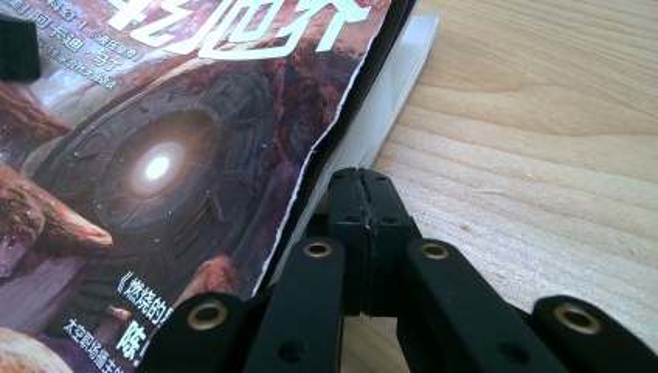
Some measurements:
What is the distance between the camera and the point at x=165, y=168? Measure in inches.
Roughly 4.9 in

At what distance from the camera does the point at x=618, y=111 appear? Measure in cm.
Roughly 12.3 cm

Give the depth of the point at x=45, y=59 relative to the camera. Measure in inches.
Roughly 5.8 in

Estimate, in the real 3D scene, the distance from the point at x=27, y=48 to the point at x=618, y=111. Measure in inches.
Roughly 9.1 in

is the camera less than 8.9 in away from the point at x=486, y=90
Yes

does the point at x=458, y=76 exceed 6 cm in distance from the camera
Yes

